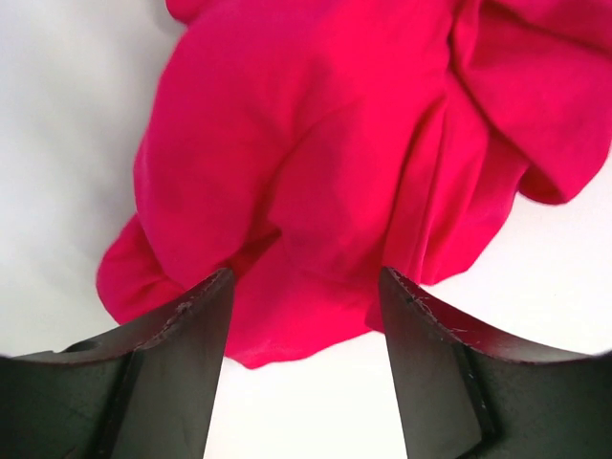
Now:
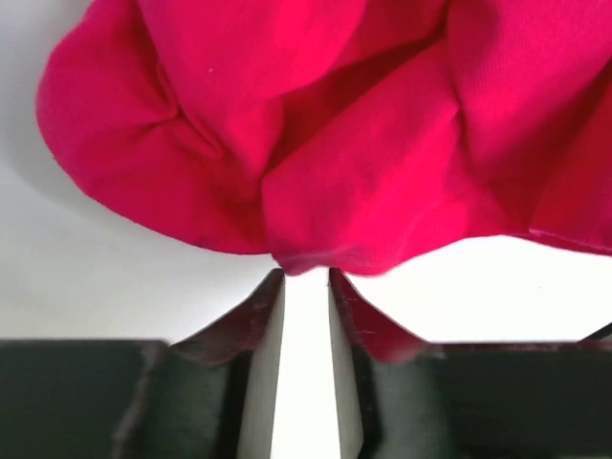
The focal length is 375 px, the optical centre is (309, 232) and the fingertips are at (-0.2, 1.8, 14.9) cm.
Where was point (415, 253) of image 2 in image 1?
[327, 344]
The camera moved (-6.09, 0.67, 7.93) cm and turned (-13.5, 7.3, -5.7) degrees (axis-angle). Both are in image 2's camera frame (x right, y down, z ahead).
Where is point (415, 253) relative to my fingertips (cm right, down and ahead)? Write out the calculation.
Match in image 1: (327, 344)
Lens distortion: small
Without the rotation = (327, 344) rotated by (13.5, -7.3, 5.7) degrees = (273, 252)
Shift in x = 273 - 415 = -142 px
Pixels from centre = 273 - 309 = -36 px
Depth = (focal length * move right - pixels from centre * move ahead) / shift = (375 * (-6.09) - (-36) * 7.93) / (-142) = (-2283.75 - (-285.48)) / (-142) = -1998.27 / (-142) = 14.1 cm
Right of the camera = (x - centre x) * depth / focal length = (415 - 309) * 14.1 / 375 = 4.0 cm
Down from the camera = (y - centre y) * depth / focal length = (253 - 232) * 14.1 / 375 = 0.8 cm
Offset = (right, down, depth) - fingertips = (4.0, 0.8, 14.1) - (-0.2, 1.8, 14.9) = (4.2, -1.0, -0.8) cm
Between the fingers? maybe
